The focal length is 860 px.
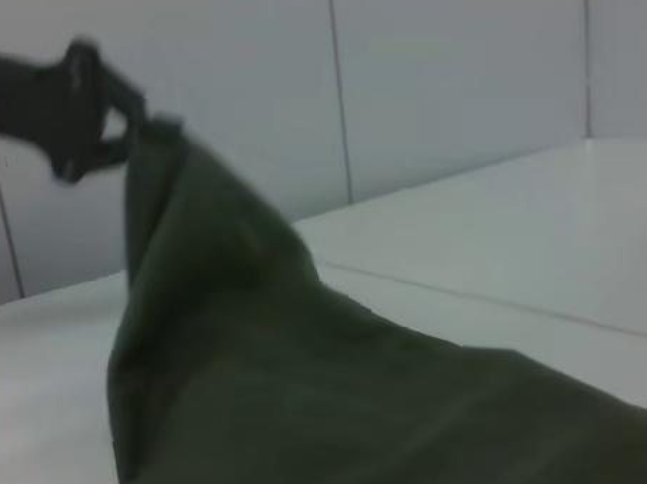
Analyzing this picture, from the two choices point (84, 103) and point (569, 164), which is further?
point (569, 164)

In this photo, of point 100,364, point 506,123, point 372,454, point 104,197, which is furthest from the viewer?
point 506,123

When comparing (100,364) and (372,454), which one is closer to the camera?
(372,454)

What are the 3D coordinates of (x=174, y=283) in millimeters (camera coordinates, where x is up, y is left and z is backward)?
(-27, 97, -559)

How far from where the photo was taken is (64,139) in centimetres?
58.9

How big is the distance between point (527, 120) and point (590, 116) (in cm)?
11.7

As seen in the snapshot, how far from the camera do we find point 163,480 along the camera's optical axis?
413 mm

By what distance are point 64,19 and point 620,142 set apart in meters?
0.763

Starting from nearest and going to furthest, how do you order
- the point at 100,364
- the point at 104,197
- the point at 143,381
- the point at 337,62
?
the point at 143,381
the point at 100,364
the point at 104,197
the point at 337,62

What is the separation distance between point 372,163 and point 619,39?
1.303ft

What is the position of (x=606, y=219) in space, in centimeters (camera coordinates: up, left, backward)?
(2.1, -26.0, -81.4)

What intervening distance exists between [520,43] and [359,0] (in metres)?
0.263

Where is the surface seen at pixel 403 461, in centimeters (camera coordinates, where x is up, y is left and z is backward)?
(-10.2, -3.7, -40.3)

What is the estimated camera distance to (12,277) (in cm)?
84.9

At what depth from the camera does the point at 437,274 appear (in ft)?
2.300

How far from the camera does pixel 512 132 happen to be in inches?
46.74

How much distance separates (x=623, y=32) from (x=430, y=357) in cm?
82.0

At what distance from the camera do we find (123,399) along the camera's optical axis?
502 mm

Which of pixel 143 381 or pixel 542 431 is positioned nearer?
pixel 542 431

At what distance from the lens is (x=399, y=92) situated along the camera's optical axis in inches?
42.29

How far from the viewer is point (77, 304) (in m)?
0.746

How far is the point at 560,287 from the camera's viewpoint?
63.5 cm

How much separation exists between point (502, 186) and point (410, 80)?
0.178 m
